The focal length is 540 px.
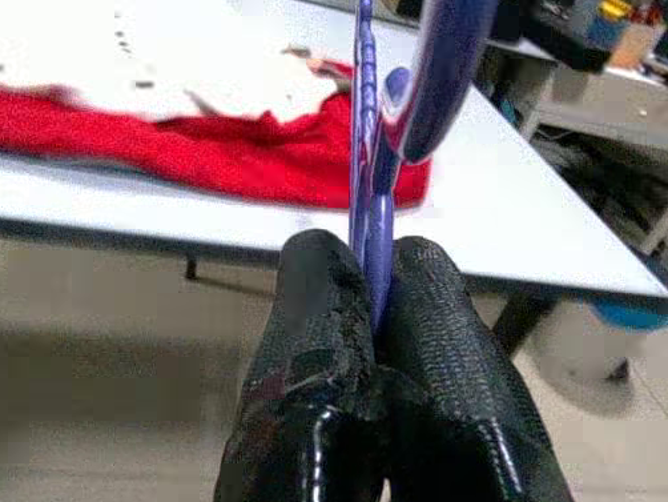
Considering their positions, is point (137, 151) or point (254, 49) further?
point (254, 49)

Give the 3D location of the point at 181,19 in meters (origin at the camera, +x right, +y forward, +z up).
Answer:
(-0.161, 0.556, 0.244)

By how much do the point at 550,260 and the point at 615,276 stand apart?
54 millimetres

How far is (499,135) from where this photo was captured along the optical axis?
1.968ft

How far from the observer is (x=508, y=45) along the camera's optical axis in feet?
3.246

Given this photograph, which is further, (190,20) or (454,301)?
(190,20)

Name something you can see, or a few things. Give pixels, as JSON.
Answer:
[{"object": "thin blue-purple hanger", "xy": [371, 164]}]

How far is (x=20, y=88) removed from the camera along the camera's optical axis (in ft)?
1.173

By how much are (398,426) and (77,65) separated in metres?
0.425

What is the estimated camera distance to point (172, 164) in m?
0.341

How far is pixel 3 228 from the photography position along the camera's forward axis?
285 millimetres

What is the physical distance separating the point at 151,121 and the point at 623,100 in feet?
3.378

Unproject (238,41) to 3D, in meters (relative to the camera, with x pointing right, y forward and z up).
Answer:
(-0.098, 0.543, 0.214)

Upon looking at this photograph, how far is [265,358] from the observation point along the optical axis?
65mm

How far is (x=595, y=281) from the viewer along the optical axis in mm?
404

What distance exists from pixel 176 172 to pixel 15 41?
0.647ft

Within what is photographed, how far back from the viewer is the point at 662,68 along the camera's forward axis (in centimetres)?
110.5

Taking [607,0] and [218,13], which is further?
[607,0]
